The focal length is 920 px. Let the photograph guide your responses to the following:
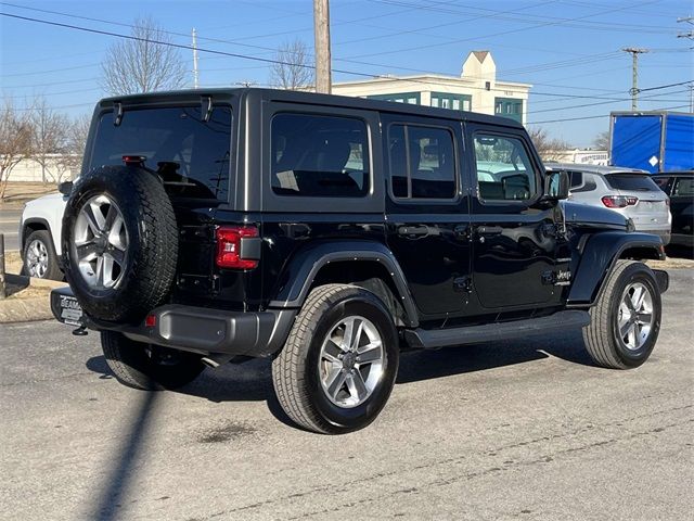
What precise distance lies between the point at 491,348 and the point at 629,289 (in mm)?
1396

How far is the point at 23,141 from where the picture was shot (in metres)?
40.0

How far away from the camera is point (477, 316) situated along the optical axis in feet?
21.1

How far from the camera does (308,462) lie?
192 inches

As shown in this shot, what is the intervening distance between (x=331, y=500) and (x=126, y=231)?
1.88 metres

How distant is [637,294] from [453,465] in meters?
3.32

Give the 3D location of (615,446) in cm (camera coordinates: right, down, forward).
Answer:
(154, 107, 527)

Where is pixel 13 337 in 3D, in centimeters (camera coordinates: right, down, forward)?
(-306, 70, 843)

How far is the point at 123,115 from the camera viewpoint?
6.02 metres

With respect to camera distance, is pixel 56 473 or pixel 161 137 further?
pixel 161 137

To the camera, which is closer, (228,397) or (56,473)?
(56,473)

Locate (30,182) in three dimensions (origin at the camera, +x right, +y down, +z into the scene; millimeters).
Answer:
(-25434, -6238, 73812)

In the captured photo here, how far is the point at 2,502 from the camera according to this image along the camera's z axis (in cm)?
422

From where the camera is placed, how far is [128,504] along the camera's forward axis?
422cm

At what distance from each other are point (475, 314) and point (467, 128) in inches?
52.1

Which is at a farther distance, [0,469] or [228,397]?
[228,397]

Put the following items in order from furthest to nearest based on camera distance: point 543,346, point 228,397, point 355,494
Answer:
point 543,346, point 228,397, point 355,494

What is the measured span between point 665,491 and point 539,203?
9.43ft

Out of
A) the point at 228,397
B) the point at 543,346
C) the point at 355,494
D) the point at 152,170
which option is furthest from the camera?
the point at 543,346

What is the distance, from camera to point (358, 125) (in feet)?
19.0

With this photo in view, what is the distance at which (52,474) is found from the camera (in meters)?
4.61

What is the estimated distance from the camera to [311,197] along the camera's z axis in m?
5.39

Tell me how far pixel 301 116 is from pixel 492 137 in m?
1.89
